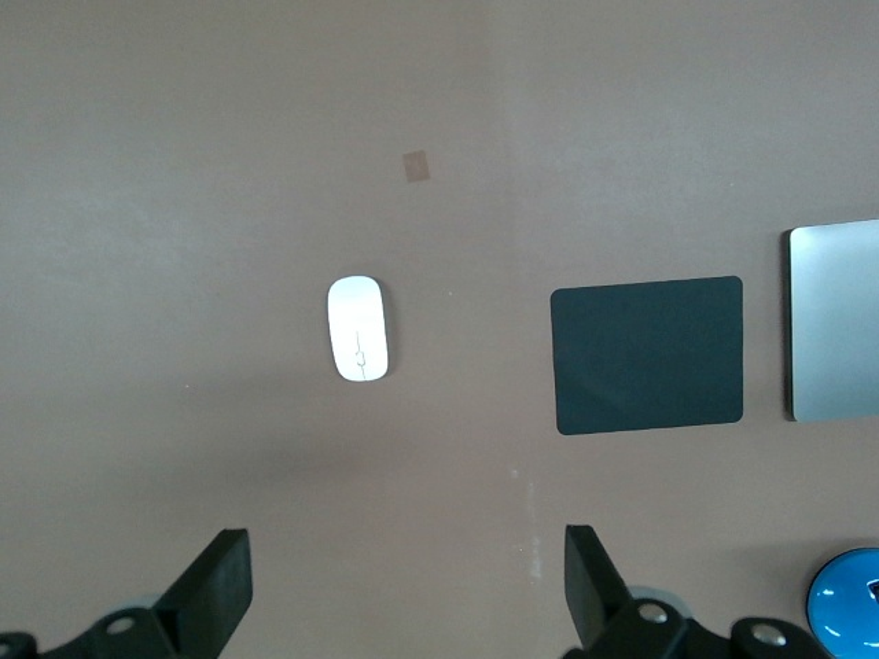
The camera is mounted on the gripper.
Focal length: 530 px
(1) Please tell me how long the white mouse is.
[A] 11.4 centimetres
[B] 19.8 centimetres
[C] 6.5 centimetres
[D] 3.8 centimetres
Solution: [A]
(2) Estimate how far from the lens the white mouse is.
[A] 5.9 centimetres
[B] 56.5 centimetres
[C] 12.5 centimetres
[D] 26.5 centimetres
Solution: [B]
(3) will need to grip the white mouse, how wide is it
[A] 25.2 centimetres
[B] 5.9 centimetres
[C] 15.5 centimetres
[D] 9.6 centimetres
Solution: [B]
